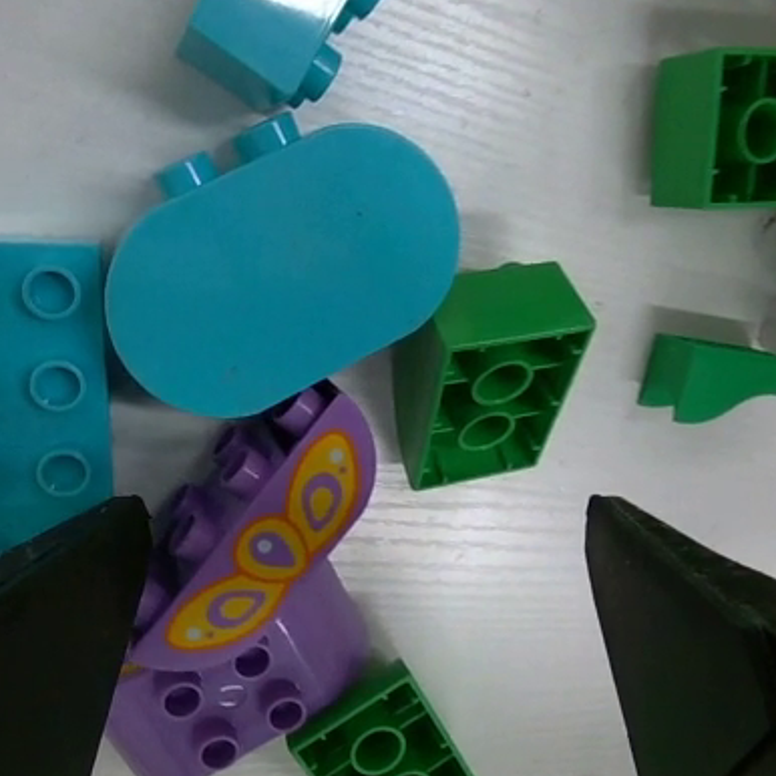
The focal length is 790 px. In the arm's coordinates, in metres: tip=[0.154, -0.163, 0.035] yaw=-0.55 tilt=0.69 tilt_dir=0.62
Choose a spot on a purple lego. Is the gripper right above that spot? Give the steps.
Purple lego: pixel (250, 626)
Going straight down, the gripper lands at: (359, 510)
Error right in the image: about -0.022 m
Error up in the image: about -0.022 m
Image right, in the arm's axes = (cos(yaw), sin(yaw)) = (cos(-0.55), sin(-0.55)) = (0.853, -0.523)
Image up, in the arm's axes = (-sin(yaw), cos(yaw)) = (0.523, 0.853)
Move = error right * image right + error up * image up = -0.022 * (0.853, -0.523) + (-0.022) * (0.523, 0.853) = (-0.030, -0.007) m
Goal = tip + move = (0.154, -0.163) + (-0.030, -0.007) = (0.124, -0.170) m
Distance to move = sqrt((-0.030)^2 + (-0.007)^2) = 0.031 m
Lined up (within 0.02 m)? 0.031 >= 0.02, so no
